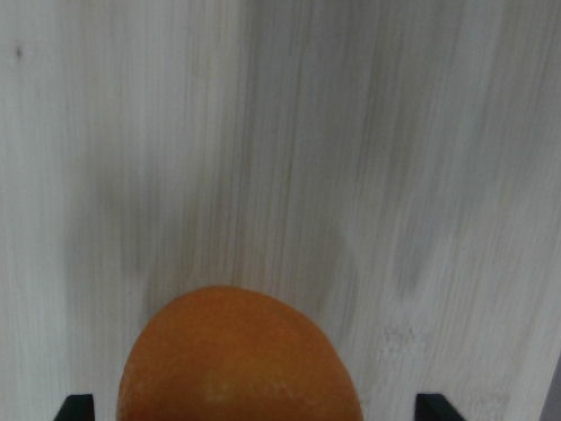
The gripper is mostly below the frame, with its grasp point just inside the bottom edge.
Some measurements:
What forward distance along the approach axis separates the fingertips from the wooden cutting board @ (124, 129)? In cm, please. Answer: About 1.5 cm along the axis.
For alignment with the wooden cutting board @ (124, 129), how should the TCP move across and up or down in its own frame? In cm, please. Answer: Go 3.9 cm to the left and 8.5 cm up.
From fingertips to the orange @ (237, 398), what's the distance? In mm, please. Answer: It's 37 mm.
